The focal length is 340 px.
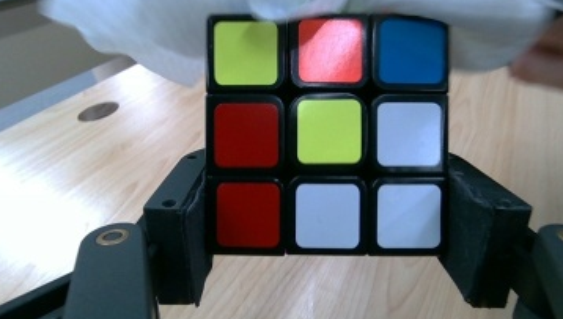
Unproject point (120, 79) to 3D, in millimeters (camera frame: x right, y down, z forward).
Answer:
(-238, -118, 505)

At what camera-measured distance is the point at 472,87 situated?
0.364 meters

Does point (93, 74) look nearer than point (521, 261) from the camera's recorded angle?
No

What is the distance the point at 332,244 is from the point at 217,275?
5.57 inches

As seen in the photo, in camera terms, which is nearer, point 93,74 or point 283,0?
point 283,0

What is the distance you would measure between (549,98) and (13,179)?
0.519 m

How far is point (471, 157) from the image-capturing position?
270mm

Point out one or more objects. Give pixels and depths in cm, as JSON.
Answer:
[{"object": "white cloth", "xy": [453, 8], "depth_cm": 7.8}, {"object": "puzzle cube", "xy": [329, 134], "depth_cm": 8.3}]

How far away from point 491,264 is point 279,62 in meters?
0.065

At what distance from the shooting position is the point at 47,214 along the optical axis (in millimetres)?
272

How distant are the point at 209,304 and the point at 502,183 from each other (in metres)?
0.216

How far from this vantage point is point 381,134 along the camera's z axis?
83 mm

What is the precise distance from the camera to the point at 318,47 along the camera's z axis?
82 mm

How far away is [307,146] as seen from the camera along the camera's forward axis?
83 mm

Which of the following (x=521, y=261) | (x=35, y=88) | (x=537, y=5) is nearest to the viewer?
(x=521, y=261)

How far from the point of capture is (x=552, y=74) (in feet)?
0.451

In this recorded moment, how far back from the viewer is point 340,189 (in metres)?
0.083

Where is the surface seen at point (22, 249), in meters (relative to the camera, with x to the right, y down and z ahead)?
(-0.187, 0.065, 0.244)
